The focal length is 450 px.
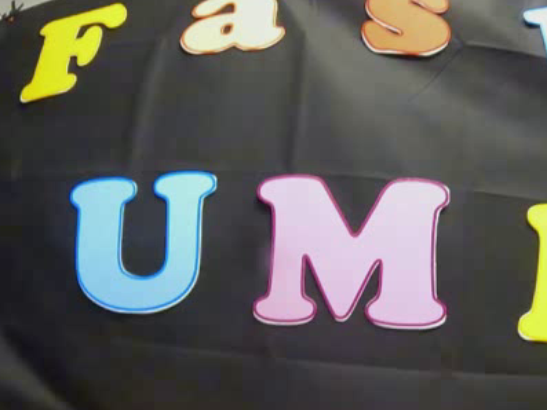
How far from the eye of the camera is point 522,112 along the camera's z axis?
0.84 meters

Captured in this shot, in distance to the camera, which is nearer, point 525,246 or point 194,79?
point 525,246

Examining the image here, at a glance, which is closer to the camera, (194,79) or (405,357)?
(405,357)

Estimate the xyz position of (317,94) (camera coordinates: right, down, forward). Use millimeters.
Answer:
(82, -264, 900)

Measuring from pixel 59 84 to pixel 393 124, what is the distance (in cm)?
80.1

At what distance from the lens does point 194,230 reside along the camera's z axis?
874 millimetres

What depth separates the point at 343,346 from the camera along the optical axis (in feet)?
2.55

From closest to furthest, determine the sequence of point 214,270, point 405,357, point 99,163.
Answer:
point 405,357
point 214,270
point 99,163

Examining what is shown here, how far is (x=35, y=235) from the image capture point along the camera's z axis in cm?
95.2

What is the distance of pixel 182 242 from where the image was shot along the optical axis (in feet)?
2.87

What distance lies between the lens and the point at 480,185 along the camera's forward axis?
0.81 m

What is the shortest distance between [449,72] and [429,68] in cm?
4.4

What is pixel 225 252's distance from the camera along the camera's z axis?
85.5 centimetres

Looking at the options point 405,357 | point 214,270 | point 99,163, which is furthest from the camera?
point 99,163

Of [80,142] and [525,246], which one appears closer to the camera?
[525,246]

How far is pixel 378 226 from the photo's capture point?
820 mm

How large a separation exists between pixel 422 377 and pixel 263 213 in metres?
0.46

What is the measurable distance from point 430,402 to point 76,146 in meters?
0.98

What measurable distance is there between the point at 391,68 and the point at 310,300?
0.57 meters

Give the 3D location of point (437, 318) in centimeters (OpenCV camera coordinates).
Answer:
(30.1, 23.0, 76.4)

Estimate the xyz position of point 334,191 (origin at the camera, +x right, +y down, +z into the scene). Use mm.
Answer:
(112, -30, 847)

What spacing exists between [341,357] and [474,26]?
0.88 metres

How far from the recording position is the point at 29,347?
3.026 feet
